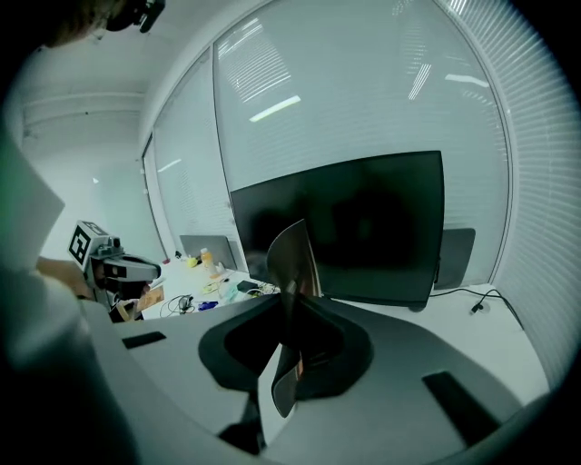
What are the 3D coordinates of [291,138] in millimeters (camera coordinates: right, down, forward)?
(2, -341, 452)

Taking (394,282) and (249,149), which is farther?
(249,149)

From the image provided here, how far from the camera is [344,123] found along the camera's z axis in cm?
36.1

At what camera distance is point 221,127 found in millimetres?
579

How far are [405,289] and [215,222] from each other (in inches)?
36.92

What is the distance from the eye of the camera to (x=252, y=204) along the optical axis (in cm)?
42.6

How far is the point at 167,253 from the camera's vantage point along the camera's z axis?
1673mm

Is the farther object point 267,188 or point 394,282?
point 267,188

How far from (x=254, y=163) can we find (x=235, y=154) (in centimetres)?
13.5

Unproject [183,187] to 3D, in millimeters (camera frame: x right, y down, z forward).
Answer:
(-841, -337, 889)

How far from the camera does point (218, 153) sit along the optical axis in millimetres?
627

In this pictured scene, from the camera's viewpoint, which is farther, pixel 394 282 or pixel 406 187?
pixel 394 282

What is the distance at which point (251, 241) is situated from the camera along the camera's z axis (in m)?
0.48

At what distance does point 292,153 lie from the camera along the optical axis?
47.1cm

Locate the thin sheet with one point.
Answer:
(292, 259)

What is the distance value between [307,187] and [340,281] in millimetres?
260

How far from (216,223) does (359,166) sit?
0.82m

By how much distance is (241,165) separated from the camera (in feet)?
1.94
